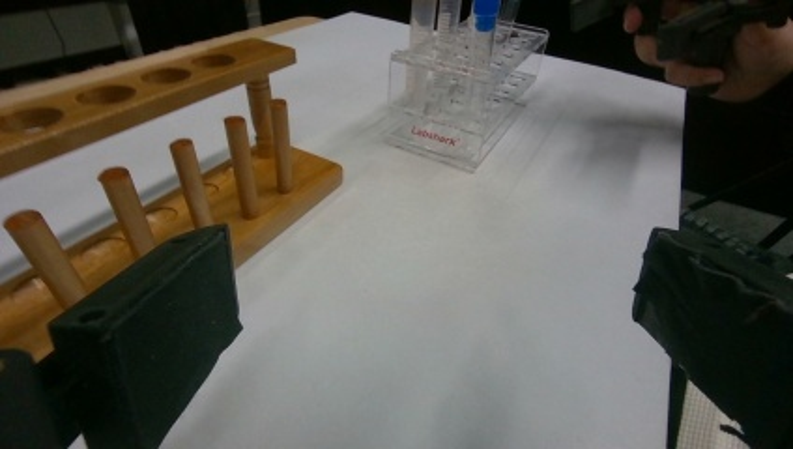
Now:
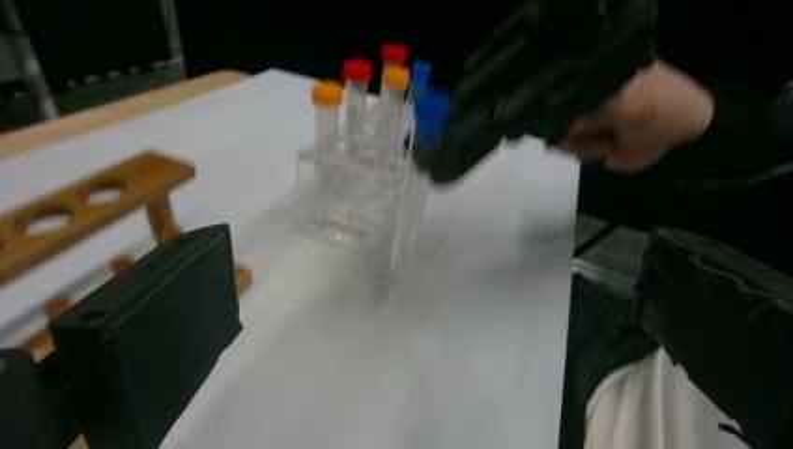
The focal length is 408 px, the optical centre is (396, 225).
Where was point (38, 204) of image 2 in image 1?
[161, 67]
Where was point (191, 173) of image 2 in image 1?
[292, 57]
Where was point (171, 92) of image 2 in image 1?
[256, 32]
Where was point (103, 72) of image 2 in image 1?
[188, 40]
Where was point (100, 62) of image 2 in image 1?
[185, 31]
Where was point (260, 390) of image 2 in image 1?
[355, 268]
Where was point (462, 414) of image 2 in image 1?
[564, 308]
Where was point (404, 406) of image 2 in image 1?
[501, 296]
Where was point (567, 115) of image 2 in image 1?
moved
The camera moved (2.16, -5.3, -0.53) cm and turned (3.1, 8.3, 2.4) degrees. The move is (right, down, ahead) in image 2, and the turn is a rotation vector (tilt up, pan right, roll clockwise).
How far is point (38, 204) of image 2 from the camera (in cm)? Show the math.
Same point in image 1: (161, 67)
Lens distortion: small
Without the rotation = (161, 67) rotated by (-3.1, -8.3, -2.4) degrees = (74, 89)
Parallax in y = 89 - 204 = -115 px
Pixels from centre = 89 - 225 = -136 px
Depth = (focal length × move down - pixels from centre × move ahead) / parallax = (408 × (-5.3) - (-136) × (-0.53)) / (-115) = (-2162.4 - 72.08) / (-115) = -2234.48 / (-115) = 19.4 cm
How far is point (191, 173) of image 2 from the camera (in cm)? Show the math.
Same point in image 1: (292, 57)
Lens distortion: small
Without the rotation = (292, 57) rotated by (-3.1, -8.3, -2.4) degrees = (222, 80)
Parallax in y = 80 - 173 = -93 px
Pixels from centre = 80 - 225 = -145 px
Depth = (focal length × move down - pixels from centre × move ahead) / parallax = (408 × (-5.3) - (-145) × (-0.53)) / (-93) = (-2162.4 - 76.85) / (-93) = -2239.25 / (-93) = 24.1 cm
